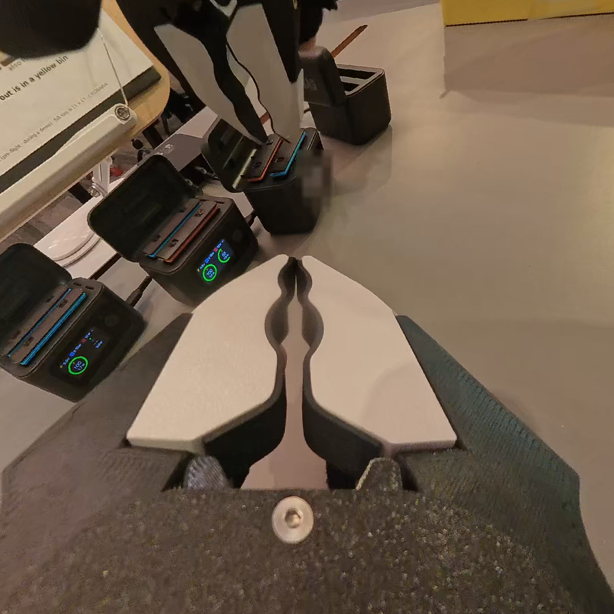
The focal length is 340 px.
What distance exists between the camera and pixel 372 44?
0.45m

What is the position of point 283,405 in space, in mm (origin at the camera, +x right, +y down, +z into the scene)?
(-6, 22, 78)

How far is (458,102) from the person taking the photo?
30.7cm

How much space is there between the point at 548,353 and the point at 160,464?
17.7 cm

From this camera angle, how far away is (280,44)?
0.16 meters

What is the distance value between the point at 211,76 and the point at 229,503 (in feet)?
0.71

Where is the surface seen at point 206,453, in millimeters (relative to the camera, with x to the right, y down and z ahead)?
(-19, 27, 64)

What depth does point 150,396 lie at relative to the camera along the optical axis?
72 mm

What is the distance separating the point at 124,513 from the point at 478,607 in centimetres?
4.8

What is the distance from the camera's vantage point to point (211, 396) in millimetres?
72

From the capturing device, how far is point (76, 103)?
0.868 ft

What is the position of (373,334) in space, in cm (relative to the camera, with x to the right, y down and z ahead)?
(1.7, 0.7, 9.0)

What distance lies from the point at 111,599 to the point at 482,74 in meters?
0.43

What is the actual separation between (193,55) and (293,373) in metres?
0.19

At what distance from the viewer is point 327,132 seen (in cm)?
34.0

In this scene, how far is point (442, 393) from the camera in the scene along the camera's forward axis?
0.08 m

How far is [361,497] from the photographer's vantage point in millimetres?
54

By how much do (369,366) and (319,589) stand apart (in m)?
0.04
